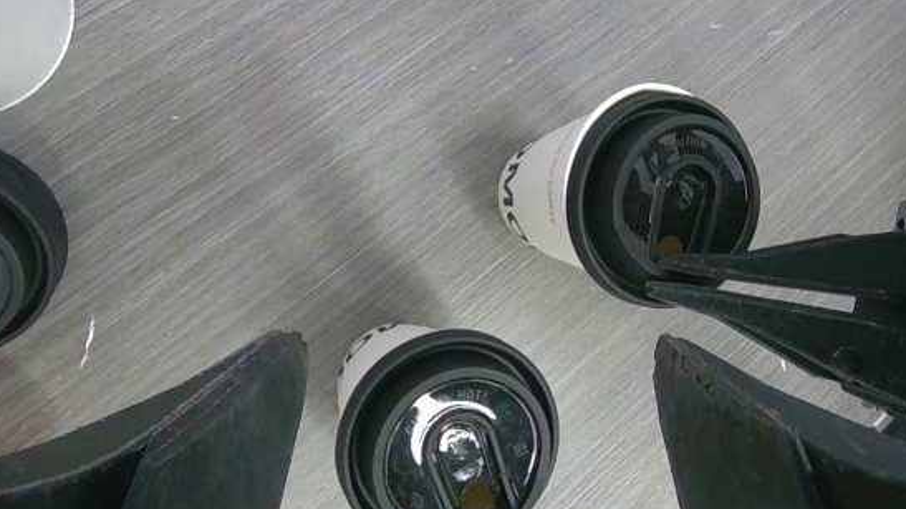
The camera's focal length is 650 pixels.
Measured left/right from the fingertips, the cup @ (x=449, y=418) sits 1.2 centimetres left.
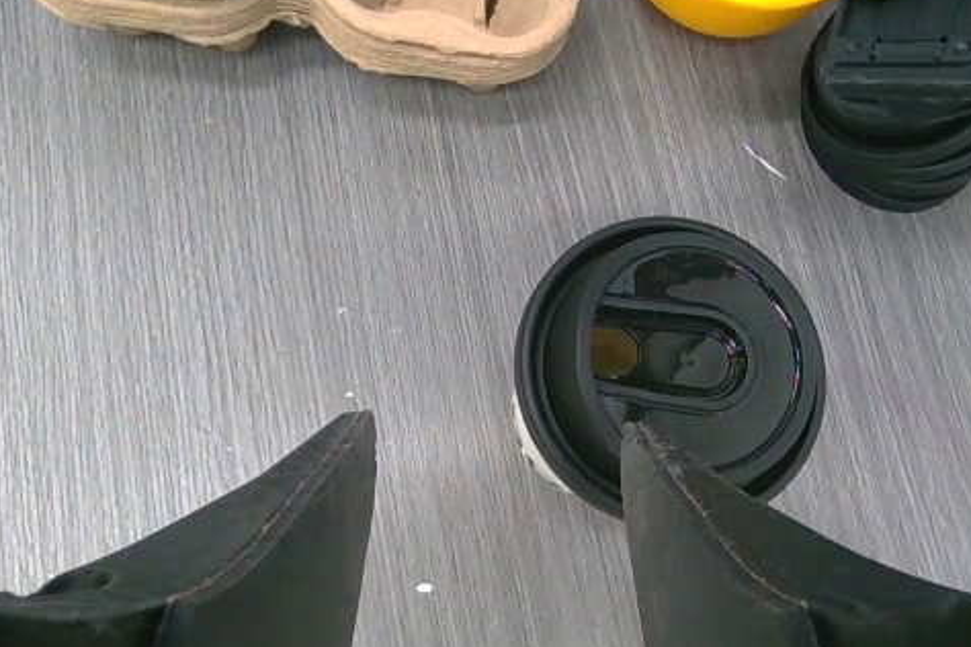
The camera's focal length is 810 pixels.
Measured left/right from the fingertips, the black lid @ (x=666, y=326) sits 4.5 centimetres right.
